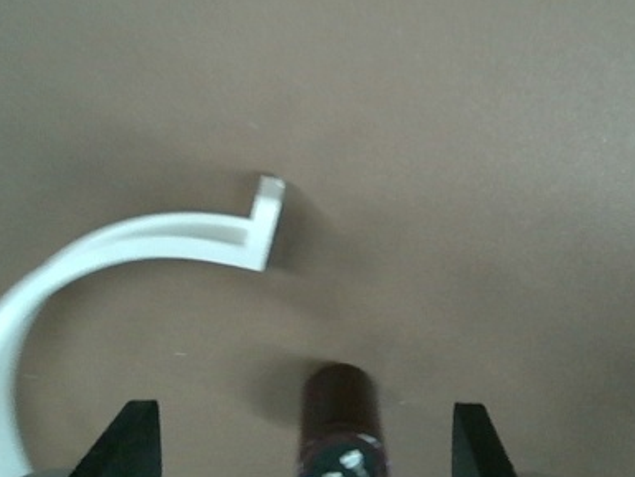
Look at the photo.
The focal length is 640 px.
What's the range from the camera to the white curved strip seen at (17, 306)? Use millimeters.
Maybe 217 mm.
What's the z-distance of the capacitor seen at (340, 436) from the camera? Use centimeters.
I'd say 20.3 cm.
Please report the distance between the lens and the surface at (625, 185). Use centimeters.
Somewhere near 22.3 cm.
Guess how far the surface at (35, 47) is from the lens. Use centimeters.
Estimated at 21.5 cm.
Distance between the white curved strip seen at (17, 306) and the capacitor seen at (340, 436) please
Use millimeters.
Approximately 115 mm.
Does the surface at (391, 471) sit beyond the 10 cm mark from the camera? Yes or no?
yes
